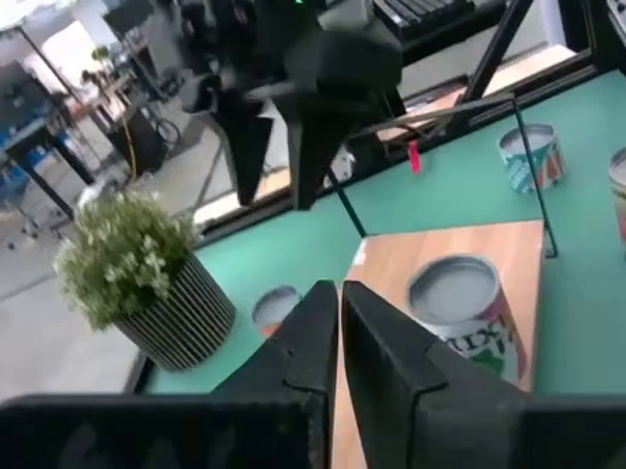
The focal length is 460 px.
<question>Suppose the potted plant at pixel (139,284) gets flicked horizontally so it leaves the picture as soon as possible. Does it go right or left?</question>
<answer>Left.</answer>
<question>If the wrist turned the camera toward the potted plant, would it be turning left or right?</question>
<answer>Left.</answer>
